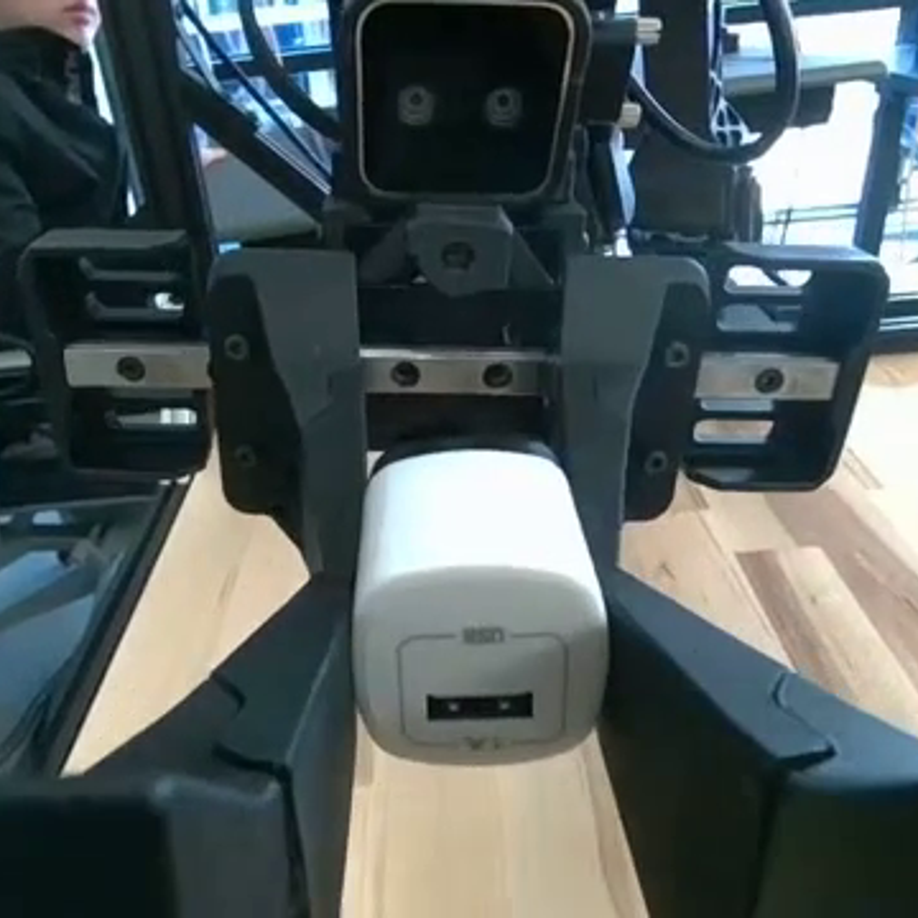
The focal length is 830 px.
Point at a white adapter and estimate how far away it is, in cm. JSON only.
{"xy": [478, 626], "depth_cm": 8.9}
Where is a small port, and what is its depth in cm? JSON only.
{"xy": [444, 705], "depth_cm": 9.3}
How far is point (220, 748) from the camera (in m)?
0.06
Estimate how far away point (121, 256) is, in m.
0.17
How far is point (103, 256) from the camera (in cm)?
16.9
